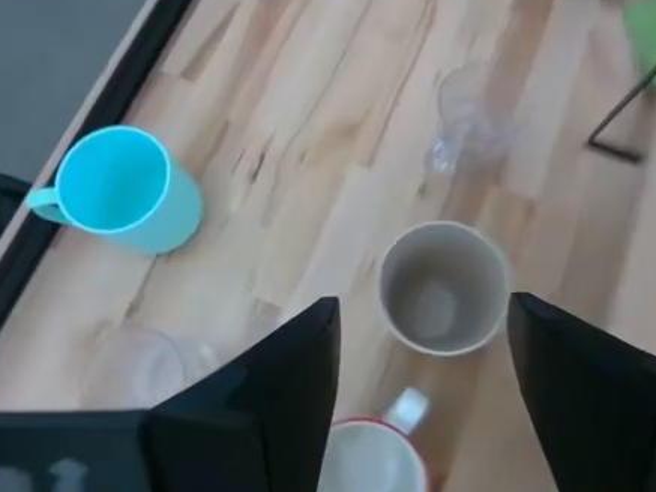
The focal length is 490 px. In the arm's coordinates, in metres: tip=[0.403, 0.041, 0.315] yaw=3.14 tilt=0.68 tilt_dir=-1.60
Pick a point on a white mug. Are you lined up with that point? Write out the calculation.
White mug: pixel (373, 471)
Going straight down, the gripper lands at: (383, 377)
Error right in the picture ≈ -0.009 m
Error up in the picture ≈ -0.060 m
Picture right, in the arm's axes = (cos(yaw), sin(yaw)) = (cos(3.14), sin(3.14)) = (-1.000, 0.002)
Picture up, in the arm's axes = (-sin(yaw), cos(yaw)) = (-0.002, -1.000)
Move = error right × picture right + error up × picture up = -0.009 × (-1.000, 0.002) + (-0.060) × (-0.002, -1.000) = (0.009, 0.060) m
Goal = tip + move = (0.403, 0.041) + (0.009, 0.060) = (0.412, 0.101) m
Distance to move = √(0.009² + 0.060²) = 0.061 m
Lined up (within 0.02 m)? 0.061 ≥ 0.02, so no
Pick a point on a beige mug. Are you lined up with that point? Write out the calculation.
Beige mug: pixel (446, 287)
Going straight down, the gripper lands at: (383, 377)
Error right in the picture ≈ 0.057 m
Error up in the picture ≈ 0.076 m
Picture right, in the arm's axes = (cos(yaw), sin(yaw)) = (cos(3.14), sin(3.14)) = (-1.000, 0.002)
Picture up, in the arm's axes = (-sin(yaw), cos(yaw)) = (-0.002, -1.000)
Move = error right × picture right + error up × picture up = 0.057 × (-1.000, 0.002) + 0.076 × (-0.002, -1.000) = (-0.057, -0.076) m
Goal = tip + move = (0.403, 0.041) + (-0.057, -0.076) = (0.346, -0.035) m
Distance to move = √((-0.057)² + (-0.076)²) = 0.095 m
Lined up (within 0.02 m)? 0.095 ≥ 0.02, so no
